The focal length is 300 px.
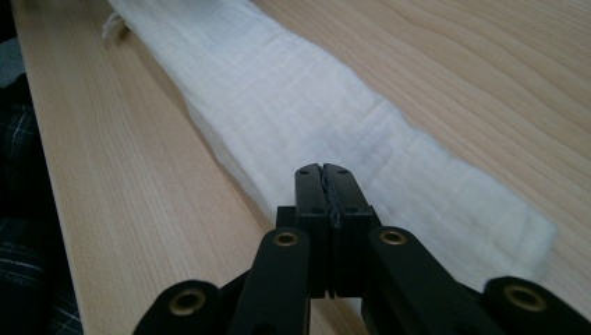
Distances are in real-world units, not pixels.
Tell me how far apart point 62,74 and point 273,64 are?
155mm

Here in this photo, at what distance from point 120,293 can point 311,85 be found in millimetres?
132

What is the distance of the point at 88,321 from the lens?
0.421 feet

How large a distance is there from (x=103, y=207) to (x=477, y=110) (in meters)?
0.194

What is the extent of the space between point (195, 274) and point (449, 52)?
176 millimetres

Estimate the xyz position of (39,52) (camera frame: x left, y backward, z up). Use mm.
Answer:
(190, -224, 85)

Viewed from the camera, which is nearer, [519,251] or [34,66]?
[519,251]

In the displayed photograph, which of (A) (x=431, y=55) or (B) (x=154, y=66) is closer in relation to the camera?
(A) (x=431, y=55)

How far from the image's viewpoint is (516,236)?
0.311ft

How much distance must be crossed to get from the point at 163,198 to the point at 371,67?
13.3 cm

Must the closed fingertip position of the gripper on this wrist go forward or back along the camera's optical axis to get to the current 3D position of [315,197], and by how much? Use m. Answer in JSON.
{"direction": "back", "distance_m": 0.030}

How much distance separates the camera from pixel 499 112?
0.148 metres

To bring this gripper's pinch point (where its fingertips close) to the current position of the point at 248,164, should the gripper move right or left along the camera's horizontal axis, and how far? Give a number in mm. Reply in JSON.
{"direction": "left", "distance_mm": 29}

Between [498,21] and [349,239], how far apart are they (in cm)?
18.1

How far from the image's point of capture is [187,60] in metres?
0.178

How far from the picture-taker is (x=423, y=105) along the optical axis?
156mm

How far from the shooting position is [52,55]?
0.724 ft

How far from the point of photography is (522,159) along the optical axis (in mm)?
135

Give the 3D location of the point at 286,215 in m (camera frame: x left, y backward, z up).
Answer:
(0.002, -0.085, -0.013)

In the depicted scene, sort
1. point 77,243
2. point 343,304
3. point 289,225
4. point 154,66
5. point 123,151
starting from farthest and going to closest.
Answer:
point 154,66, point 123,151, point 77,243, point 343,304, point 289,225

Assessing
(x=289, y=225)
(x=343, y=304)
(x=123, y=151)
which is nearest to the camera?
(x=289, y=225)

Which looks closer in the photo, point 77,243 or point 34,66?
point 77,243

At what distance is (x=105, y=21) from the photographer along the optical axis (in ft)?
0.763

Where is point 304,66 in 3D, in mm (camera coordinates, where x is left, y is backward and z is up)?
(-5, -165, 55)

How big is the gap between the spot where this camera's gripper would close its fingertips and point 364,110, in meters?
0.048

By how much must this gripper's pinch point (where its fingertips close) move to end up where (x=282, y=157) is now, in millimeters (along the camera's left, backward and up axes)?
(14, -19, 11)

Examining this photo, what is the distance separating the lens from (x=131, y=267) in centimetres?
13.7
